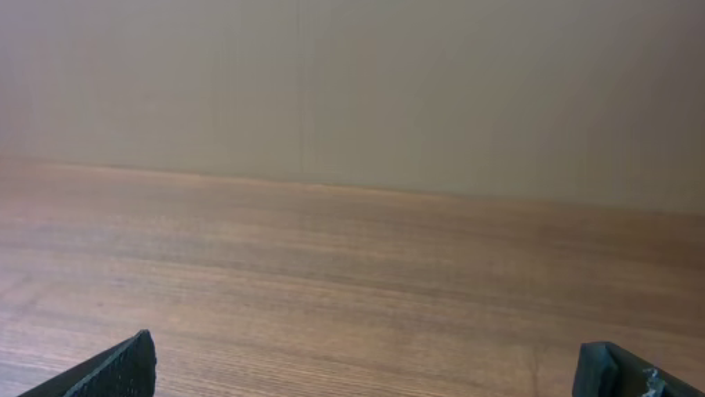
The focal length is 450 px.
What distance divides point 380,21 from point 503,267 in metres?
0.334

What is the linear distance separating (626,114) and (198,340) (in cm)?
53.8

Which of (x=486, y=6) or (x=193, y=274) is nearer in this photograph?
(x=193, y=274)

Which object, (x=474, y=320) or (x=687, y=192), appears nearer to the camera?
(x=474, y=320)

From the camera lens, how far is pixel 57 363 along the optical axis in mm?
351

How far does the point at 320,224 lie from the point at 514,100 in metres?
0.290

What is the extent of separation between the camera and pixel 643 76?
1.693 ft

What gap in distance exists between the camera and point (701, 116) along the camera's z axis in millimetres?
518

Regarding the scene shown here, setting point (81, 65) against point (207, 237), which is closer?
point (207, 237)

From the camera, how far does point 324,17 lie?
1.880ft

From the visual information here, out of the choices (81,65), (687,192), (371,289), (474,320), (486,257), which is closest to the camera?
(474,320)

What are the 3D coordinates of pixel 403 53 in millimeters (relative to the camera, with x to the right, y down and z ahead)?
(66, -185, 568)

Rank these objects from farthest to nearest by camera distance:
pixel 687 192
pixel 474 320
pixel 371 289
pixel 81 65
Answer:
1. pixel 81 65
2. pixel 687 192
3. pixel 371 289
4. pixel 474 320

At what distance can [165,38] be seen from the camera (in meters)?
0.632

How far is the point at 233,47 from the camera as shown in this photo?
616mm

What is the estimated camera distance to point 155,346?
36.5cm

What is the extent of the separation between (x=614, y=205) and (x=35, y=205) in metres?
0.769

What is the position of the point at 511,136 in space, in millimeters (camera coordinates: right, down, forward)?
(208, -81, 577)

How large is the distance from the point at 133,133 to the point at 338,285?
0.459m

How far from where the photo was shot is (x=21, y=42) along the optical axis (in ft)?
2.246

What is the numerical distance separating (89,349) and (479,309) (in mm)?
326

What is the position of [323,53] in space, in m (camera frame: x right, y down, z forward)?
(-0.037, -0.191, 0.591)

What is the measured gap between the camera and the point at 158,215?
0.577 m
